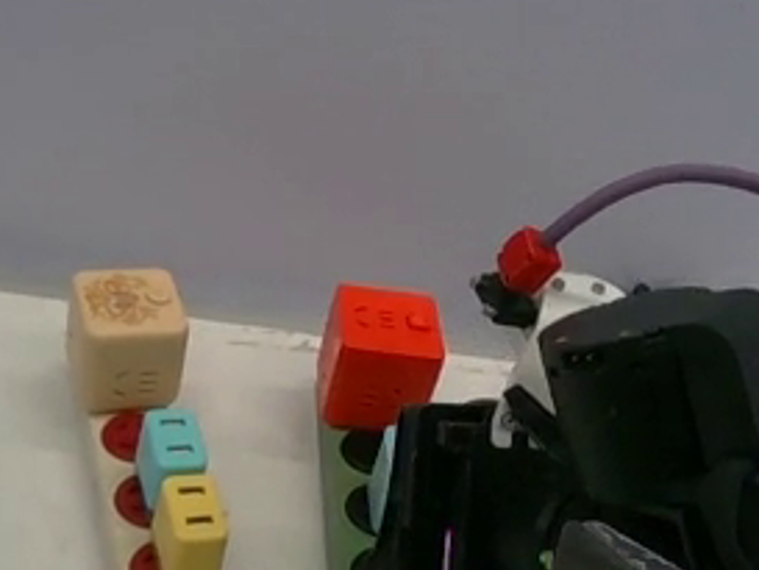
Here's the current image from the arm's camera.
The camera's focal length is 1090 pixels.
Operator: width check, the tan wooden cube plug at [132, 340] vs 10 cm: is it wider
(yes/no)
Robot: no
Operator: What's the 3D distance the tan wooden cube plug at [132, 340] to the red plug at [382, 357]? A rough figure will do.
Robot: roughly 13 cm
